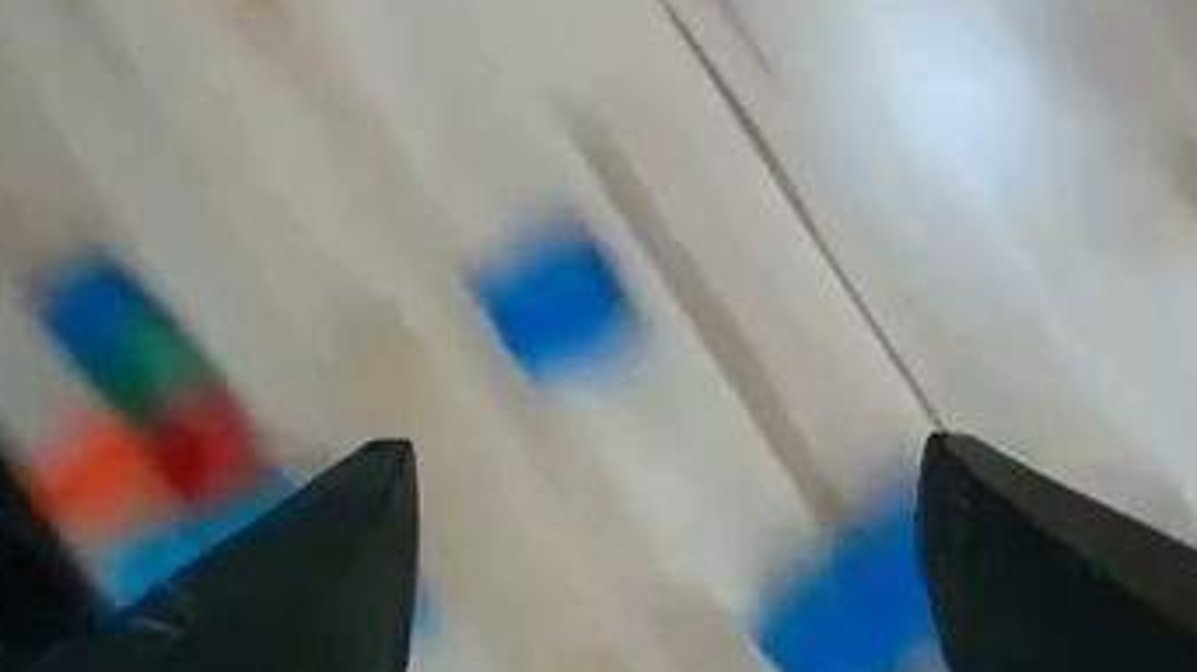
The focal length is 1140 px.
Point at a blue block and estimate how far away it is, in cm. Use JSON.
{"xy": [845, 628], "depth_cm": 29.6}
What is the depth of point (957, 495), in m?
0.097
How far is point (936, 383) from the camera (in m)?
0.288
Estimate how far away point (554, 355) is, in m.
0.317
